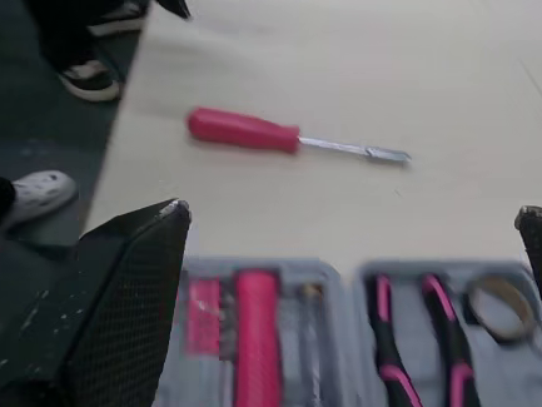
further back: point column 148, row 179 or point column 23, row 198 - point column 23, row 198
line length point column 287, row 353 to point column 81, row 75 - 130.4 centimeters
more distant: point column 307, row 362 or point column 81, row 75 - point column 81, row 75
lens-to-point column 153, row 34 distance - 46.2 centimeters
